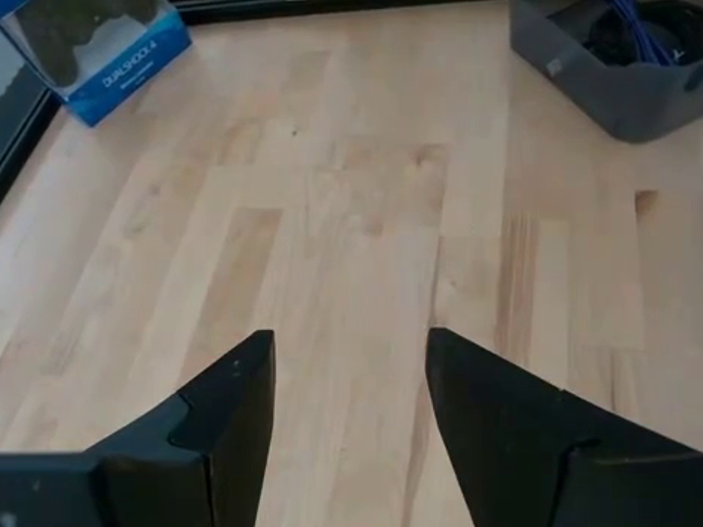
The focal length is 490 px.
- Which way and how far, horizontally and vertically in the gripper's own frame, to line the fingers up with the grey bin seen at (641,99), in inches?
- 9.3 inches right, 2.1 inches up
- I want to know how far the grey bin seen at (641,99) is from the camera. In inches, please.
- 13.8 inches
